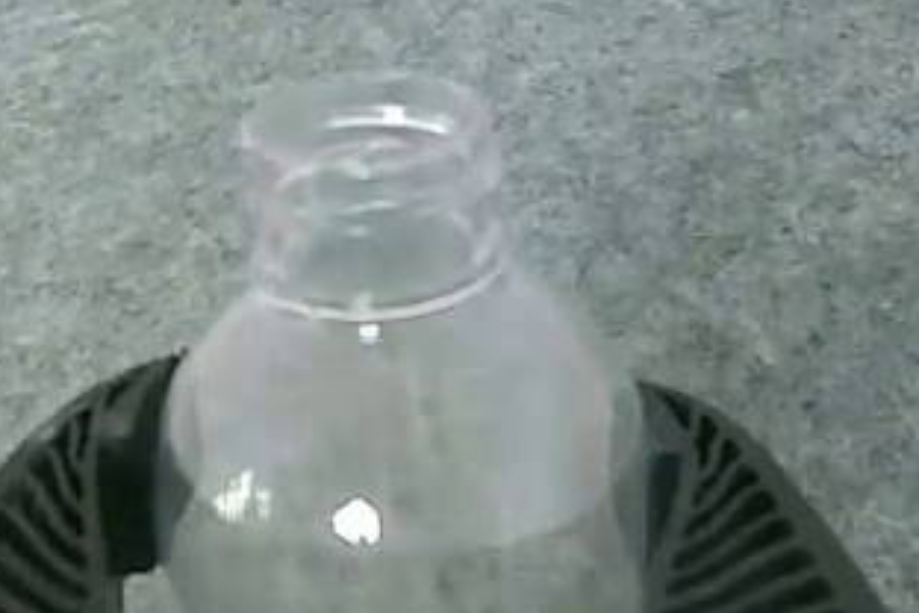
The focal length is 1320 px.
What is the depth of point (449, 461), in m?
0.114
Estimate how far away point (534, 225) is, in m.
0.282
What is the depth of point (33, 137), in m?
0.339
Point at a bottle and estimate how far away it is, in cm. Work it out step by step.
Location: (402, 446)
Edge pixels: (160, 480), (640, 480)
Span in the image = 640 − 160 = 480 px
Physical span ≈ 4.3 cm
Depth = focal length × physical span ÷ span in the image = 1320 × 4.3 ÷ 480 = 11.8 cm
